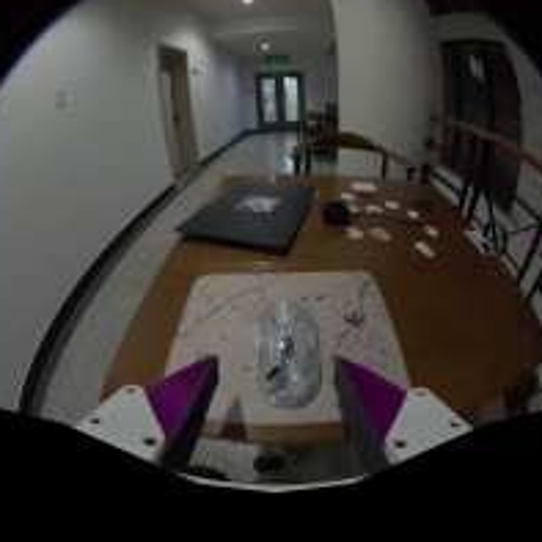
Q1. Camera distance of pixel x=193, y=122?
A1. 3.07 m from the camera.

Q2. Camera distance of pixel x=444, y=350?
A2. 0.23 m from the camera.

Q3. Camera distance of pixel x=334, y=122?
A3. 4.37 m from the camera.

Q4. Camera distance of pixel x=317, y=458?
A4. 0.70 m from the camera.

